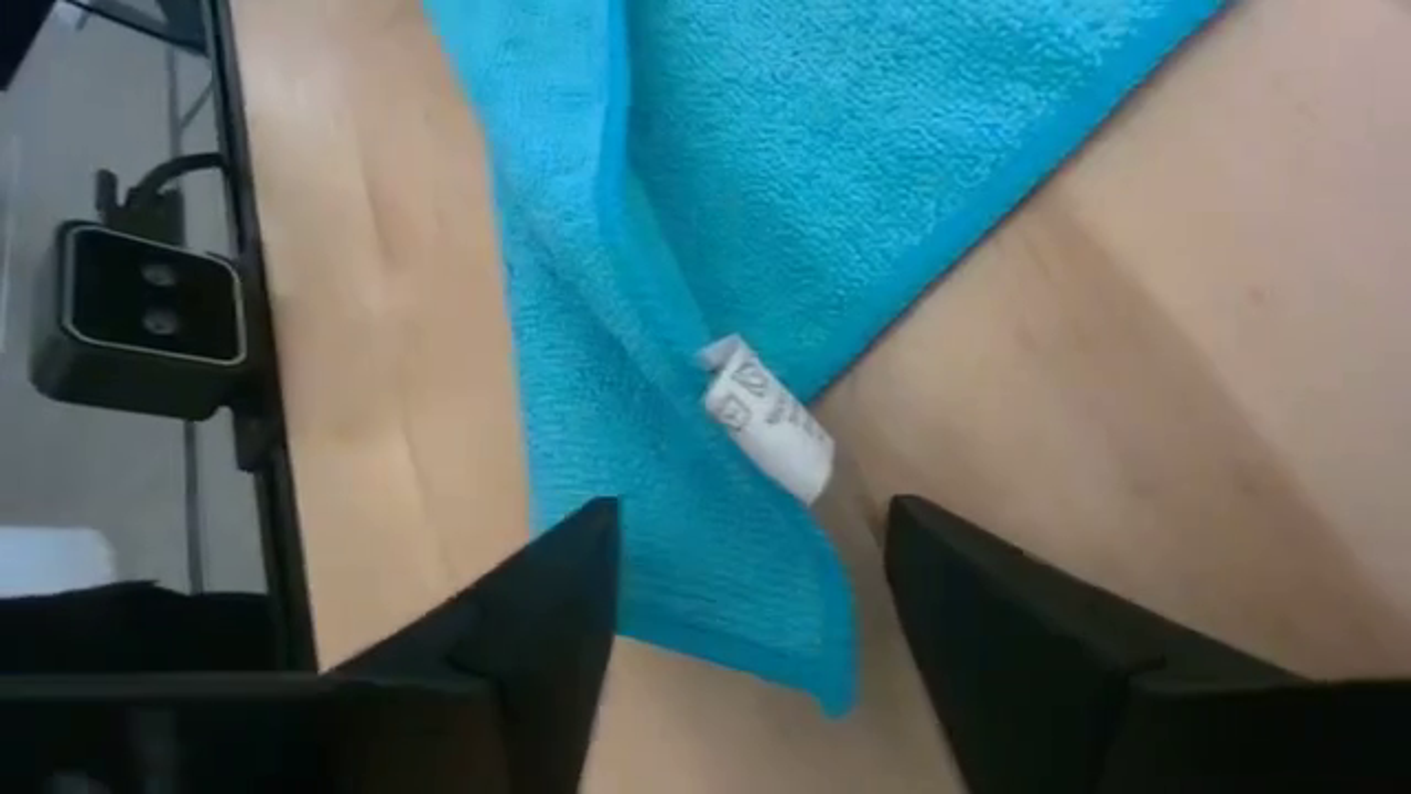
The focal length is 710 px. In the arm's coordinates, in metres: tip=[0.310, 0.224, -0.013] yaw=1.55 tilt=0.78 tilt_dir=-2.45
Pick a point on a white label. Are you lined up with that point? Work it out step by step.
White label: at (770, 420)
Where the gripper would land if it went straight down: (796, 523)
Error right in the picture ≈ 0.001 m
Error up in the picture ≈ 0.016 m
Picture right, in the arm's axes = (cos(yaw), sin(yaw)) = (cos(1.55), sin(1.55)) = (0.021, 1.000)
Picture up, in the arm's axes = (-sin(yaw), cos(yaw)) = (-1.000, 0.021)
Move = error right * picture right + error up * picture up = 0.001 * (0.021, 1.000) + 0.016 * (-1.000, 0.021) = (-0.016, 0.001) m
Goal = tip + move = (0.310, 0.224) + (-0.016, 0.001) = (0.294, 0.225) m
Distance to move = sqrt((-0.016)^2 + 0.001^2) = 0.016 m
Lined up (within 0.02 m)? 0.016 < 0.02, so yes
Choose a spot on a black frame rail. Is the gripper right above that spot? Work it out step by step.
Black frame rail: at (261, 336)
Where the gripper would land if it went straight down: (796, 523)
Error right in the picture ≈ -0.182 m
Error up in the picture ≈ 0.060 m
Picture right, in the arm's axes = (cos(yaw), sin(yaw)) = (cos(1.55), sin(1.55)) = (0.021, 1.000)
Picture up, in the arm's axes = (-sin(yaw), cos(yaw)) = (-1.000, 0.021)
Move = error right * picture right + error up * picture up = -0.182 * (0.021, 1.000) + 0.060 * (-1.000, 0.021) = (-0.064, -0.181) m
Goal = tip + move = (0.310, 0.224) + (-0.064, -0.181) = (0.246, 0.043) m
Distance to move = sqrt((-0.064)^2 + (-0.181)^2) = 0.192 m
Lined up (within 0.02 m)? 0.192 >= 0.02, so no
